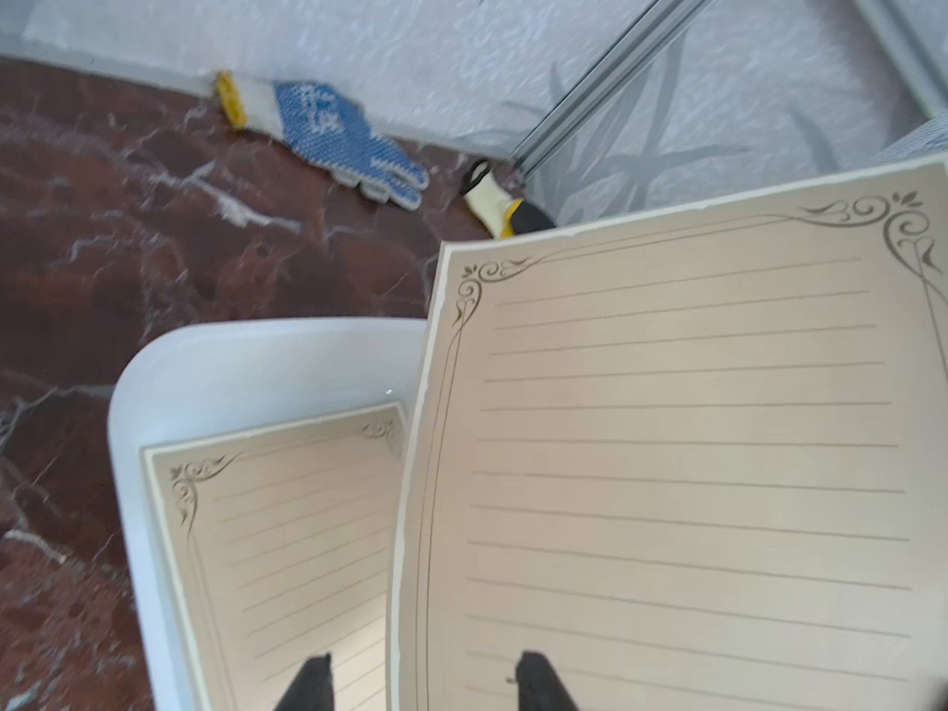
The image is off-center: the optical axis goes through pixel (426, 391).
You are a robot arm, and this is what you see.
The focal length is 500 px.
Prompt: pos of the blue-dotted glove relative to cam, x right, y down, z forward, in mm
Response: [-110, -232, 444]

